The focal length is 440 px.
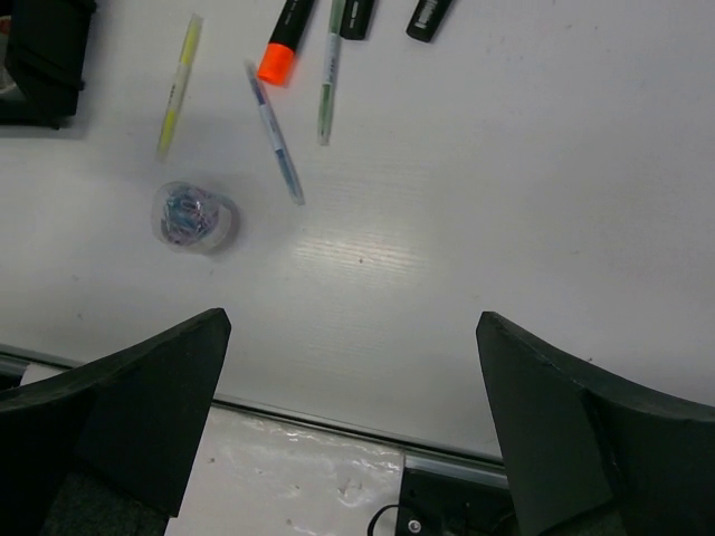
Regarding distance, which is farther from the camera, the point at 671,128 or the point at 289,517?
the point at 289,517

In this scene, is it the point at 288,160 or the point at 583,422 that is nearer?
the point at 583,422

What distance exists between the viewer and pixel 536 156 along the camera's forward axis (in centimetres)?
34.4

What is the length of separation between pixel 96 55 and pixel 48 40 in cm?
4.6

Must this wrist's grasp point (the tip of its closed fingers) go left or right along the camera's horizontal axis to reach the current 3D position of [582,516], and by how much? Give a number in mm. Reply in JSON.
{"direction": "right", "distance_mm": 45}

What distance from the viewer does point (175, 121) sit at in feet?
1.430

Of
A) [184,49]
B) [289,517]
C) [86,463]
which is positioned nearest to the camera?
[86,463]

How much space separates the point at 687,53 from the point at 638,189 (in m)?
0.107

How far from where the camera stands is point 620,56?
33.4cm

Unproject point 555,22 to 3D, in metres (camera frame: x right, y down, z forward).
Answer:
(0.151, -0.195, 0.349)

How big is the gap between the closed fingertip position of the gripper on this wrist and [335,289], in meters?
0.230

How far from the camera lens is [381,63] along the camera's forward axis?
0.384 metres

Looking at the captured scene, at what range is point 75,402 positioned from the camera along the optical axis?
0.242 feet

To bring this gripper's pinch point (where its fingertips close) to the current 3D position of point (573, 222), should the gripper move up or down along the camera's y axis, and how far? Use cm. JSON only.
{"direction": "up", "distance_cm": 5.1}

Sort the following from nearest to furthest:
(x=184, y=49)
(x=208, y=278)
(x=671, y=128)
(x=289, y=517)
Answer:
(x=671, y=128) → (x=289, y=517) → (x=208, y=278) → (x=184, y=49)

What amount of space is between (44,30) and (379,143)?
0.354 metres

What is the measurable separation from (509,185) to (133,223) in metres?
0.362

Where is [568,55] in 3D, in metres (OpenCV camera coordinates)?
(0.159, -0.166, 0.344)

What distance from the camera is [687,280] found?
31.0 cm

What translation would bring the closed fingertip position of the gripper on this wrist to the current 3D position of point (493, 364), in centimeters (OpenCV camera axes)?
(4.3, 1.1, -1.9)

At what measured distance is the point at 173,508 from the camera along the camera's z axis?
0.364 ft

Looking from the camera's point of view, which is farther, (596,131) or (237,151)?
(237,151)

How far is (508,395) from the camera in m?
0.116

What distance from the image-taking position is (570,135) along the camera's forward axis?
339 millimetres

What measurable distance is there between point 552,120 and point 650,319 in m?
0.168

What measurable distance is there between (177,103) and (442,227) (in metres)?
0.295

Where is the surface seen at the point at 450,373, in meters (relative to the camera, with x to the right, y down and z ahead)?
(0.066, 0.086, 0.348)
